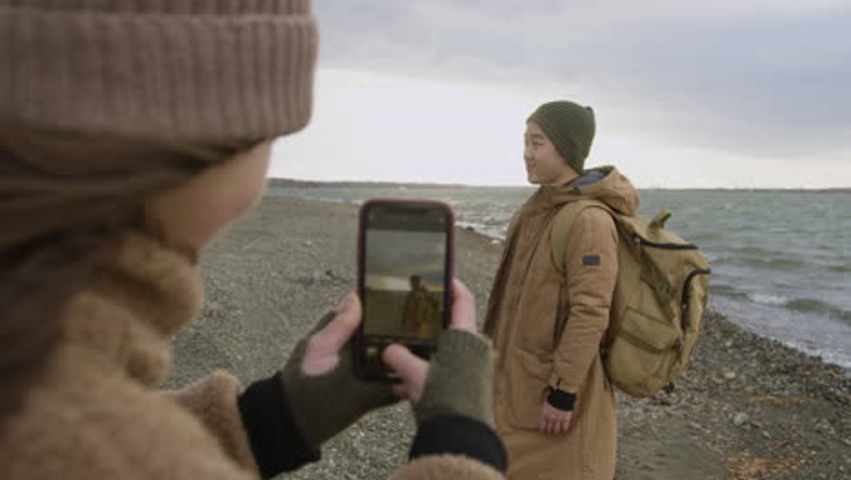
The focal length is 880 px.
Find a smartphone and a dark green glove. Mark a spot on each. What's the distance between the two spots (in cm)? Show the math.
Smartphone: at (402, 280), depth ~ 73.5 cm
Dark green glove: at (330, 393), depth ~ 69.5 cm
Offset in the image plane ~ 10.4 cm
Depth offset = 73.5 - 69.5 = 4.0 cm
Straight-line distance = sqrt(offset in the image plane**2 + depth offset**2) = sqrt(10.4**2 + 4.0**2) = 11.1 cm
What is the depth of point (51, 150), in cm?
50.9
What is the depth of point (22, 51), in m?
0.51
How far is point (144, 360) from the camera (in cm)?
53.0
